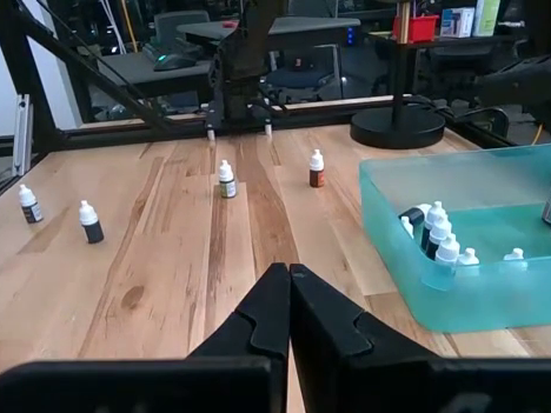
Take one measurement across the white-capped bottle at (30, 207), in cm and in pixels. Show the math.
True span ≈ 4.9 cm
Endpoints: (21, 184), (36, 222)
Span in pixels = √((36 - 21)² + (222 - 184)²) = 41 px
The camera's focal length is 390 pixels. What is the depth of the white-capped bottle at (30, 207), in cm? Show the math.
Depth = focal length × true span / span in pixels = 390 × 4.9 / 41 = 46.6 cm
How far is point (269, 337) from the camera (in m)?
0.064
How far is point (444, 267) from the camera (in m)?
0.250
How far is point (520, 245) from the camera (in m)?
0.359
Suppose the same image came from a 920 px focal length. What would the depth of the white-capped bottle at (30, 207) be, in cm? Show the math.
Depth = focal length × true span / span in pixels = 920 × 4.9 / 41 = 110.0 cm
